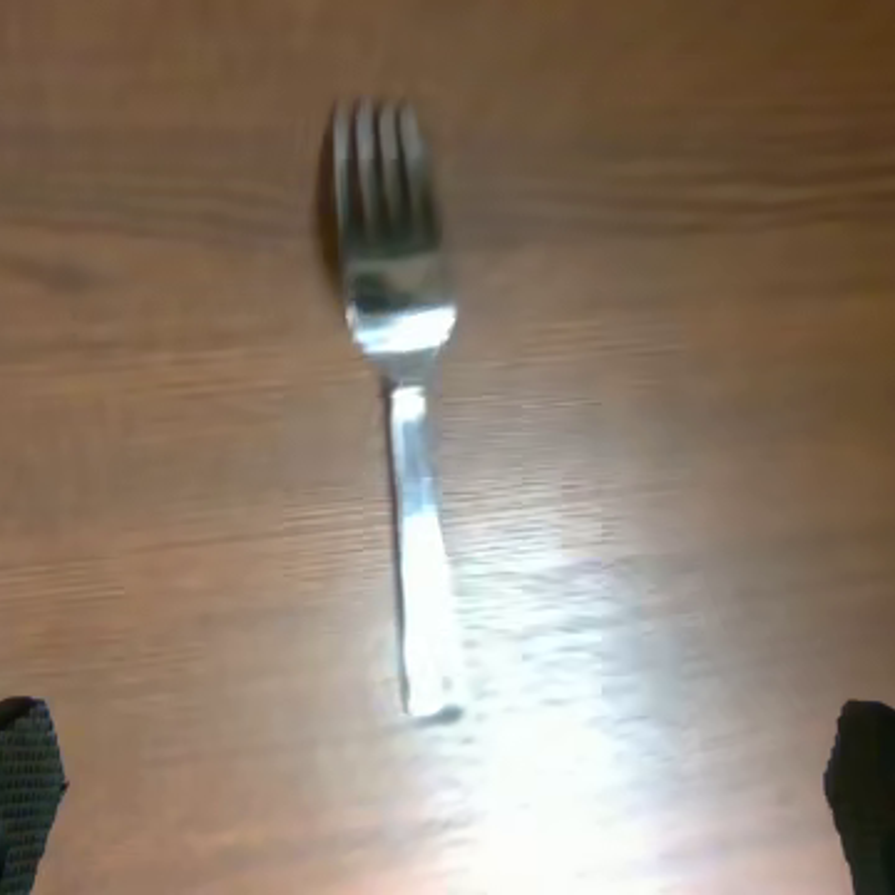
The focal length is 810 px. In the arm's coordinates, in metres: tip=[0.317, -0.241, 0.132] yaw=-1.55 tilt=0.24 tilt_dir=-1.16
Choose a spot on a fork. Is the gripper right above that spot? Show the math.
Fork: at (401, 309)
Where the gripper would land: (327, 407)
Gap right in the picture: about 0.019 m
Gap up in the picture: about 0.029 m
Picture right, in the arm's axes = (cos(yaw), sin(yaw)) = (cos(-1.55), sin(-1.55)) = (0.021, -1.000)
Picture up, in the arm's axes = (-sin(yaw), cos(yaw)) = (1.000, 0.021)
Move = gap right * picture right + gap up * picture up = 0.019 * (0.021, -1.000) + 0.029 * (1.000, 0.021) = (0.029, -0.018) m
Goal = tip + move = (0.317, -0.241) + (0.029, -0.018) = (0.346, -0.259) m
Distance to move = sqrt(0.029^2 + (-0.018)^2) = 0.034 m
Lined up (within 0.02 m)? 0.034 >= 0.02, so no
